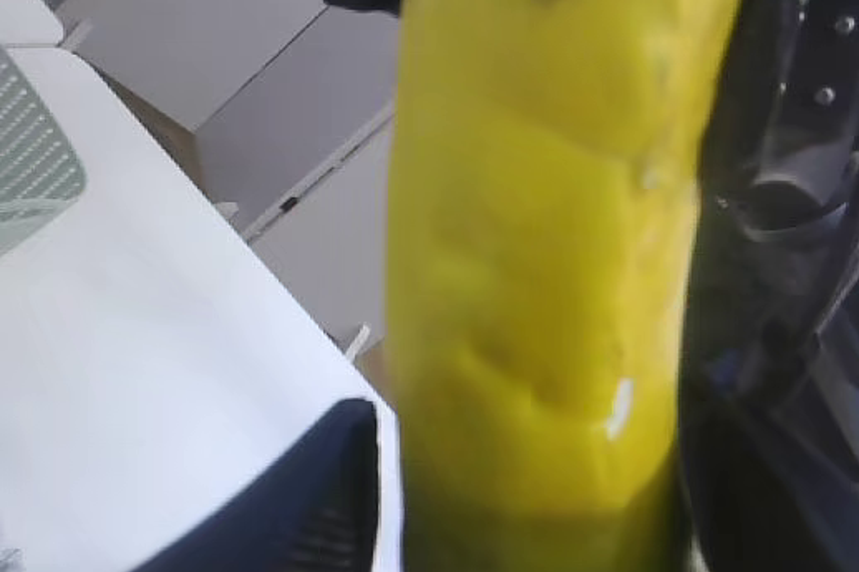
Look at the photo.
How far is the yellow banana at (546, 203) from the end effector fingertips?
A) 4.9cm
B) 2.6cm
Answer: A) 4.9cm
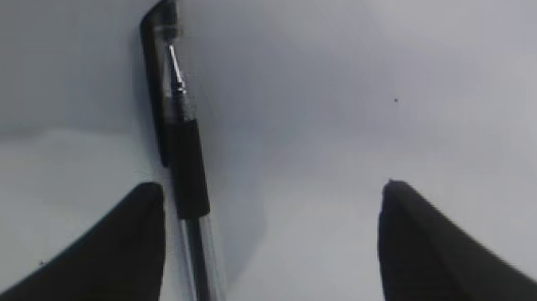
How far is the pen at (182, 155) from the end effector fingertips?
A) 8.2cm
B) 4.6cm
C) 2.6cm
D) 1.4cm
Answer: B) 4.6cm
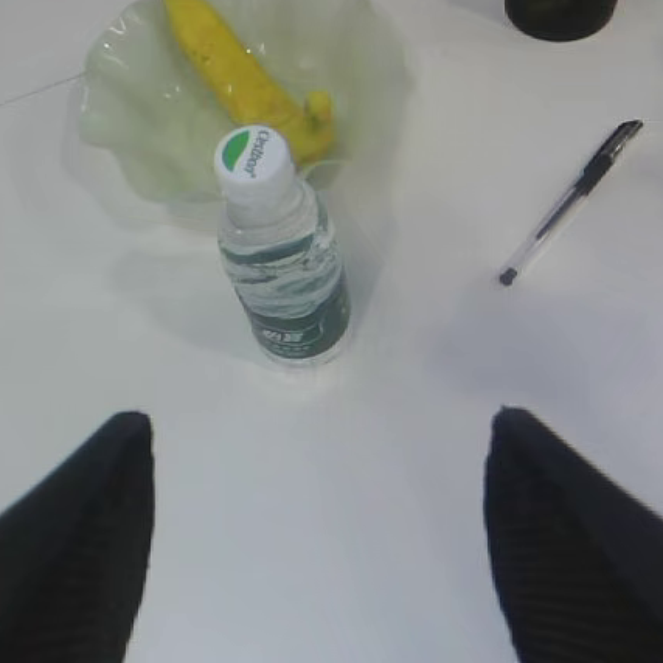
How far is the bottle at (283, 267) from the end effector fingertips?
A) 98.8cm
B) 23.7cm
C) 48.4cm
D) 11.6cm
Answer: B) 23.7cm
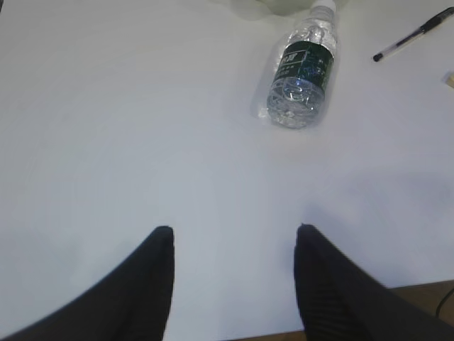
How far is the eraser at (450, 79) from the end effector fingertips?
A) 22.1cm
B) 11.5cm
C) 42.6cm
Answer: C) 42.6cm
